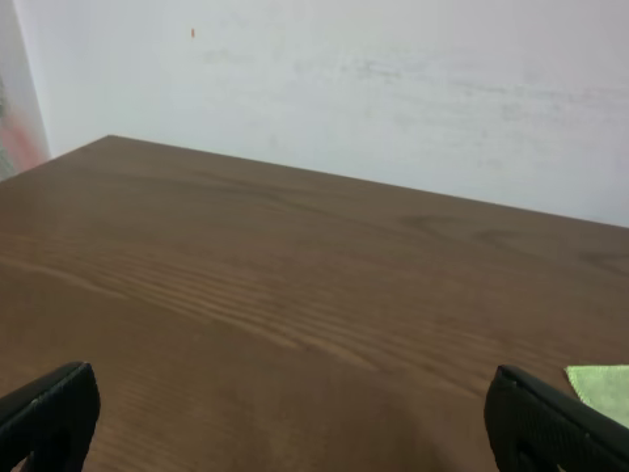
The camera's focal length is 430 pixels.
Check which of point (471, 282) and point (443, 198) is farther from the camera.
point (443, 198)
Say whether point (265, 121) is located less than 1.5 m from the camera that shot this. Write 1 for yes and 0 for no.
1
How far is point (577, 228) to point (71, 58)? Report lengths in meters. Leave out the unit.
0.830
Along the optical axis, what's the offset from point (577, 228) to point (71, 58)? Report lengths in meters. Leave out the unit.
0.168
